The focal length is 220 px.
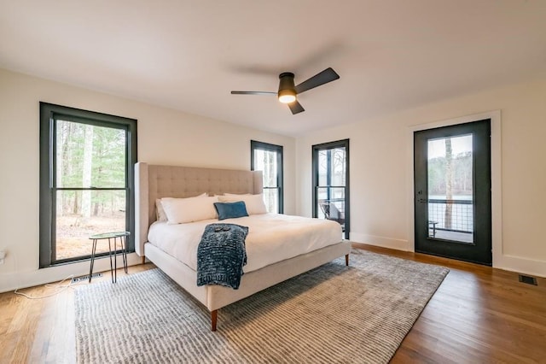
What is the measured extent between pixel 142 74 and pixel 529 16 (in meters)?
3.84

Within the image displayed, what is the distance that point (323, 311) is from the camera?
214 cm

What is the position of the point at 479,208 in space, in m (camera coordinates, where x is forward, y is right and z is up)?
(3.39, 3.17, -0.40)

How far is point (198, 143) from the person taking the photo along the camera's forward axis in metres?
4.25

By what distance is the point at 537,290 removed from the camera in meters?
2.53

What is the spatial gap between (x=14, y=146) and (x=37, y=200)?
2.23ft

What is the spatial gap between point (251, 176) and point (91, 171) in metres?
2.77

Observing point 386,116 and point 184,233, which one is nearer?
point 184,233

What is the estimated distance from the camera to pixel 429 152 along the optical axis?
3.89 metres

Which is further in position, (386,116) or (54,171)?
(386,116)

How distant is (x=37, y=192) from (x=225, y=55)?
9.47ft

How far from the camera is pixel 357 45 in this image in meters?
2.20

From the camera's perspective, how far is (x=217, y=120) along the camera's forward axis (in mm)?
4543

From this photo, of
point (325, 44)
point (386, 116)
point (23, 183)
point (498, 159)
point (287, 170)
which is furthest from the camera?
point (287, 170)

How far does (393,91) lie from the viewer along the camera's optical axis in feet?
10.8

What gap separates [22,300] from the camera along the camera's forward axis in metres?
2.38

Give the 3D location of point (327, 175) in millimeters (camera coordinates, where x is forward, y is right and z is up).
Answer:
(5547, 1355, 160)

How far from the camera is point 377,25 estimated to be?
1.92 metres

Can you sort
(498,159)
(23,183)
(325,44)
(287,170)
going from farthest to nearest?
(287,170) > (498,159) > (23,183) > (325,44)

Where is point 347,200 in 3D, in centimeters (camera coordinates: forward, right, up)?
(500, 168, -41)

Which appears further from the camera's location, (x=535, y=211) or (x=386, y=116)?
(x=386, y=116)

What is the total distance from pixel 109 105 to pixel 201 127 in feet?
4.77

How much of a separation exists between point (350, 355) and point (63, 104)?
426 centimetres
